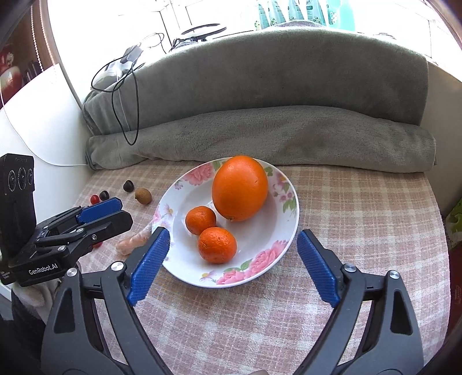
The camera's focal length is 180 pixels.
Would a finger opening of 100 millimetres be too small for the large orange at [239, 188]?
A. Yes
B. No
B. No
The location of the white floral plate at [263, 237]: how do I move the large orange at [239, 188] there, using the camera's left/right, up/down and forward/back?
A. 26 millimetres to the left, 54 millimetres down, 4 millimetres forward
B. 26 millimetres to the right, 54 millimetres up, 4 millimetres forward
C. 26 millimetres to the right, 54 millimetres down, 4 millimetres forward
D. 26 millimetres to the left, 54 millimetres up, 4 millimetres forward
C. 26 millimetres to the right, 54 millimetres down, 4 millimetres forward
